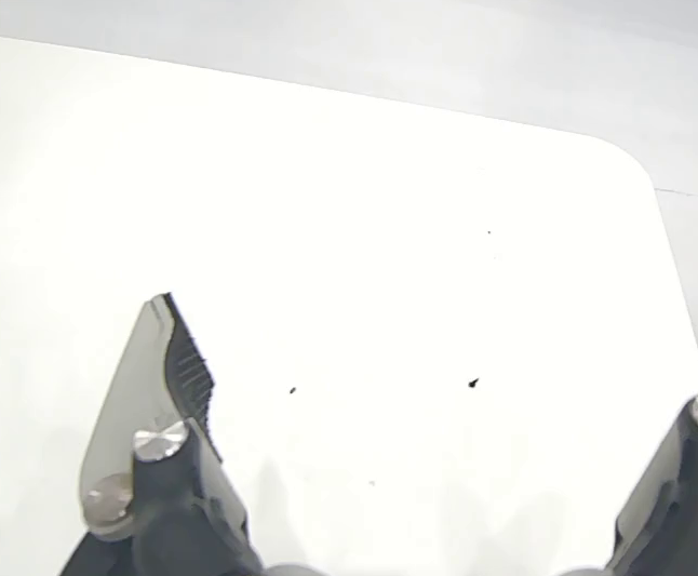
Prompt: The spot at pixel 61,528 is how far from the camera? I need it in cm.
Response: 23.6 cm

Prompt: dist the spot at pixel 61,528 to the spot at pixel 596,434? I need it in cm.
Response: 24.2 cm

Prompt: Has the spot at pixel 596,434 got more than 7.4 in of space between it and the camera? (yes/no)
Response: yes

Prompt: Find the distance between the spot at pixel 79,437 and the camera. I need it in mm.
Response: 260 mm

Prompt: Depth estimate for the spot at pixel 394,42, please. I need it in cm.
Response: 157.8 cm

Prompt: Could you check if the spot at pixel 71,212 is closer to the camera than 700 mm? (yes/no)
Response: yes

